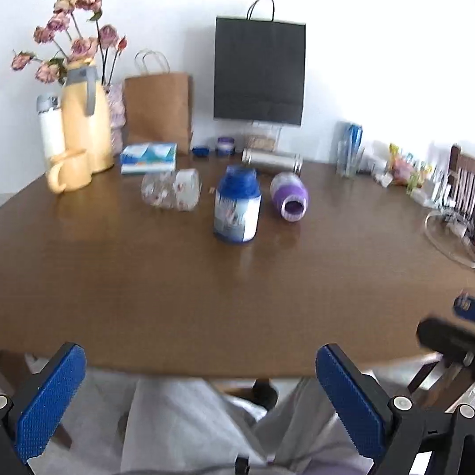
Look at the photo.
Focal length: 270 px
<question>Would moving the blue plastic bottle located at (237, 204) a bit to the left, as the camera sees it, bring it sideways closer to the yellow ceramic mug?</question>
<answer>Yes</answer>
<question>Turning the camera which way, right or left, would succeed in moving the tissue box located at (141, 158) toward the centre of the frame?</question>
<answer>Left</answer>
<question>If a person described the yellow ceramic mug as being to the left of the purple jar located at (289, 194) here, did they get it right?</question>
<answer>Yes</answer>
